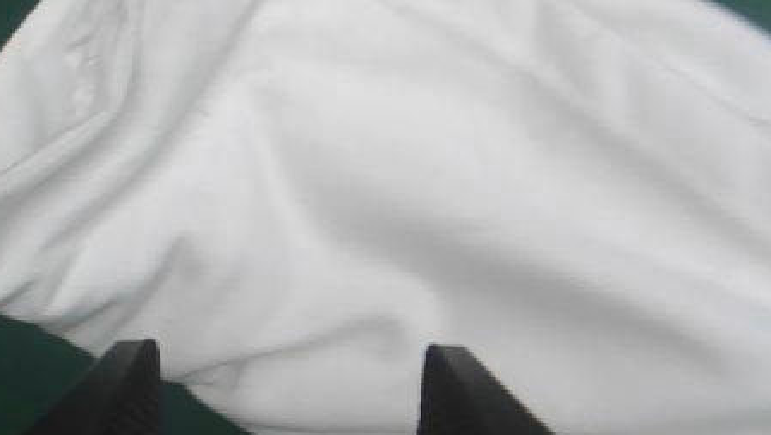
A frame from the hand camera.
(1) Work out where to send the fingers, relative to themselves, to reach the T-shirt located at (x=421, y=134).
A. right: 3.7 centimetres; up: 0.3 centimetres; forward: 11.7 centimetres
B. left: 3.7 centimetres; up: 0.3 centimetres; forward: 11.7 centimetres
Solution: A.
